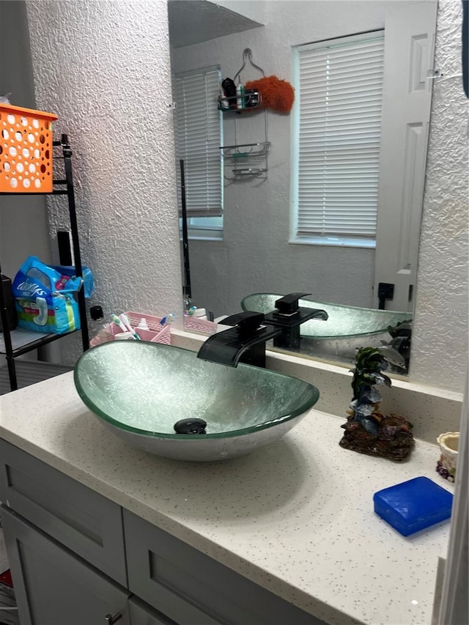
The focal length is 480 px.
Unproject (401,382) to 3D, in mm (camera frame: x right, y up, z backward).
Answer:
(343, -143, -979)

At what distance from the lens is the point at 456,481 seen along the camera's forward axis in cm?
42

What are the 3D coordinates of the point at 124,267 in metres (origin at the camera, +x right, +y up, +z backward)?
(-0.35, 0.14, -1.50)

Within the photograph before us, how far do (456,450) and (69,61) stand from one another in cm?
151

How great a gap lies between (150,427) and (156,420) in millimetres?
32

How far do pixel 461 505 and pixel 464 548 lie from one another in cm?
3

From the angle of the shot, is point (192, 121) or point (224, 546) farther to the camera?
point (192, 121)

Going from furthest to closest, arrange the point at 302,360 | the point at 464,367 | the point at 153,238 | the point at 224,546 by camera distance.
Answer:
the point at 153,238 > the point at 302,360 > the point at 464,367 > the point at 224,546

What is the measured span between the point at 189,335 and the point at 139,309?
239 mm

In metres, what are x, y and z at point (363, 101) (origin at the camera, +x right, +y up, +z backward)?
(0.26, 0.43, -0.96)

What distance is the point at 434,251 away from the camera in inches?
35.0

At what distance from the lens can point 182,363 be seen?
3.84ft

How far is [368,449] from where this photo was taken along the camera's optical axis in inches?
36.0

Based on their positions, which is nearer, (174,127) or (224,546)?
(224,546)

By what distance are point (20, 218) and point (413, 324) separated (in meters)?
1.57

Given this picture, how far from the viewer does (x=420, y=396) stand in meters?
0.94

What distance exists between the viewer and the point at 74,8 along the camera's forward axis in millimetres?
1439

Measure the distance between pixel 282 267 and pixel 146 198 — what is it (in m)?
0.50

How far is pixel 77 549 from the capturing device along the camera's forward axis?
97cm

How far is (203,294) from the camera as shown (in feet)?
4.40

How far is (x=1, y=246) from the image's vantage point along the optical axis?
81.3 inches

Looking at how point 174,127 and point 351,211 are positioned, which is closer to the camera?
point 351,211

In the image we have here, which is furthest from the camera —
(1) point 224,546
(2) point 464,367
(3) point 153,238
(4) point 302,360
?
(3) point 153,238
